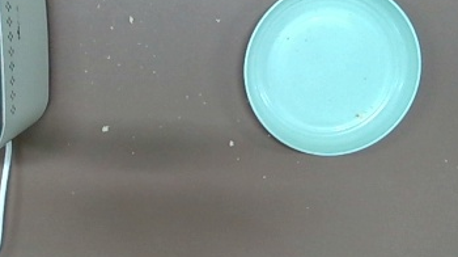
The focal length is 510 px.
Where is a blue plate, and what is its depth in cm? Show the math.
Location: (331, 72)
Edge pixels: (245, 68), (420, 68)
Size in the image = 420 - 245 = 175 px
Real size ≈ 19.6 cm
Distance = focal length × real size / size in the image = 510 × 19.6 / 175 = 57.1 cm
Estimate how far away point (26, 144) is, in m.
0.611
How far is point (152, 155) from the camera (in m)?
0.609
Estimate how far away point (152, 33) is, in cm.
58.8
